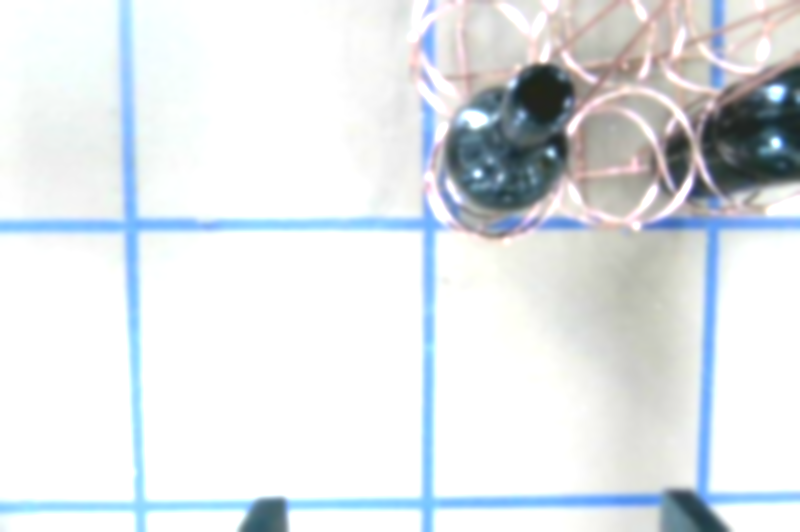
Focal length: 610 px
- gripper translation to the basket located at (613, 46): 0.141m right, 0.218m up, 0.357m forward.
